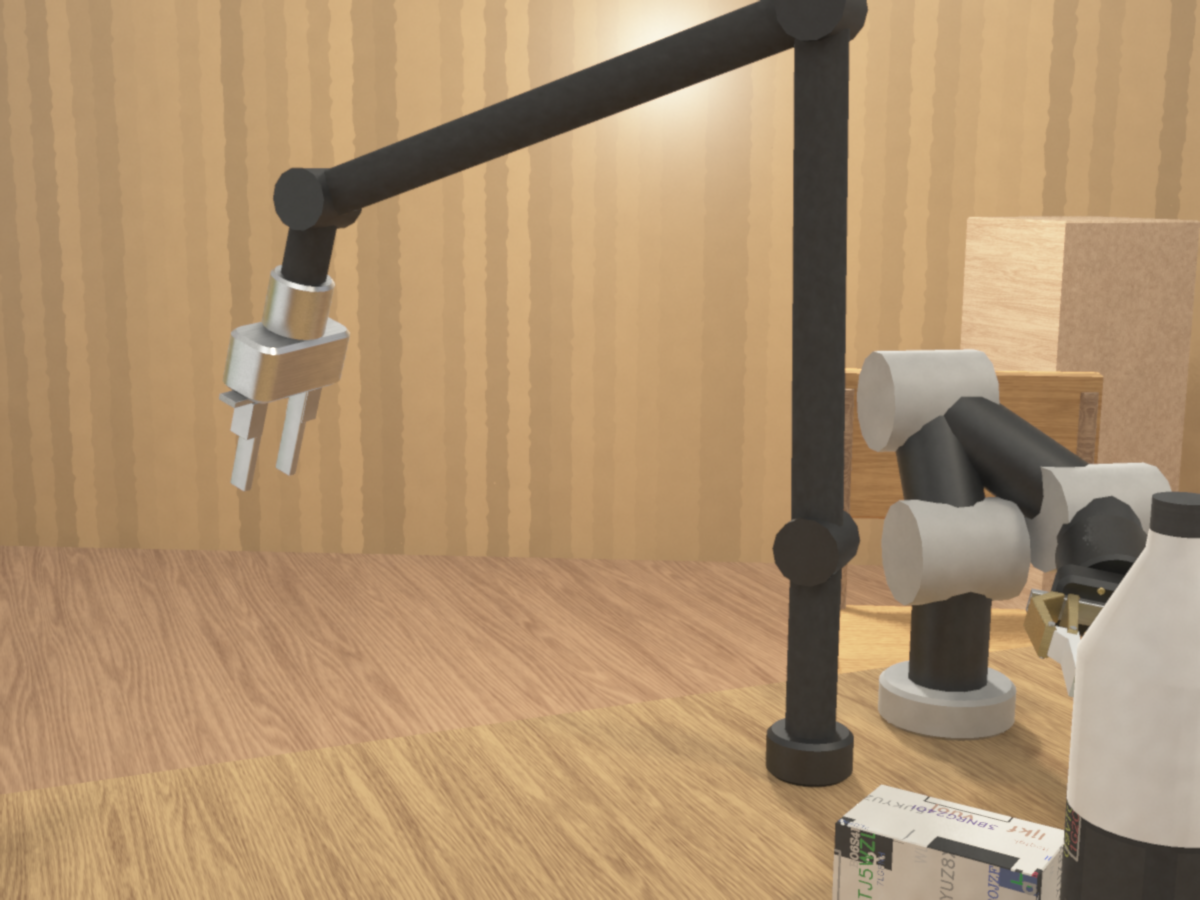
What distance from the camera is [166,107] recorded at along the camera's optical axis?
14.094 feet

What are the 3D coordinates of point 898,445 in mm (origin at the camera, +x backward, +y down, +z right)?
(-1260, -4, 257)

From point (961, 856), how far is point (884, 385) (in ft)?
1.66

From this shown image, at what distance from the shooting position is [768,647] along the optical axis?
363.7 centimetres

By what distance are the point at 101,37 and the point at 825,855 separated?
3.93 meters

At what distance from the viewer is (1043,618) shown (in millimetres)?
1027

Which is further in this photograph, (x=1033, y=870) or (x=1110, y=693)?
(x=1033, y=870)

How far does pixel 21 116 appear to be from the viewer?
4.33 m

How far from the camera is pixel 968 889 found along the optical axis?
84.6 cm

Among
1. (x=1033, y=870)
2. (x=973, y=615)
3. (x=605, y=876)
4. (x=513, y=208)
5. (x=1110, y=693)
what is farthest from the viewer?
(x=513, y=208)

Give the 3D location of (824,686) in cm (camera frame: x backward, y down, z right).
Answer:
(-111.7, 18.1, 17.2)

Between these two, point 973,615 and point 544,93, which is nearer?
point 544,93

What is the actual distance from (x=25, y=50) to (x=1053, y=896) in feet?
13.79

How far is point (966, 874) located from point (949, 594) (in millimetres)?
395

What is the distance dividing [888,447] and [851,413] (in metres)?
1.06

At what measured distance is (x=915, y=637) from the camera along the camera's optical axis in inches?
48.98

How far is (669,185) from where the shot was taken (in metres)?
4.25

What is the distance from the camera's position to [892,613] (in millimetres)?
2353

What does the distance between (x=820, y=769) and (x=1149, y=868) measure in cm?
44.1

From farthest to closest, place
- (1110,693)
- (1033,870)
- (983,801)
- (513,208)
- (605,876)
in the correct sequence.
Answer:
1. (513,208)
2. (983,801)
3. (605,876)
4. (1033,870)
5. (1110,693)

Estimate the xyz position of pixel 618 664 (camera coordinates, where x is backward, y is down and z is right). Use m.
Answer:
(-3.502, 0.514, 0.044)

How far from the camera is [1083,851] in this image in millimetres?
709
